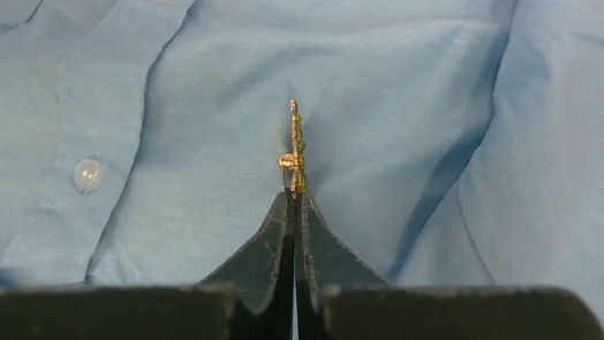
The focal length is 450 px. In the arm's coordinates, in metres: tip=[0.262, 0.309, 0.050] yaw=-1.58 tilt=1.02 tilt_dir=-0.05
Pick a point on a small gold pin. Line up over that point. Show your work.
Small gold pin: at (295, 148)
Where the gripper would land: (292, 207)
Offset right in the picture ≈ 0.001 m
Offset up in the picture ≈ 0.022 m
Picture right, in the arm's axes = (cos(yaw), sin(yaw)) = (cos(-1.58), sin(-1.58)) = (-0.009, -1.000)
Picture up, in the arm's axes = (-sin(yaw), cos(yaw)) = (1.000, -0.009)
Move = offset right × picture right + offset up × picture up = 0.001 × (-0.009, -1.000) + 0.022 × (1.000, -0.009) = (0.022, -0.001) m
Goal = tip + move = (0.262, 0.309) + (0.022, -0.001) = (0.284, 0.308) m
Length of the move = √(0.022² + (-0.001)²) = 0.022 m
Lined up to begin with (within 0.02 m)? 0.022 ≥ 0.02, so no
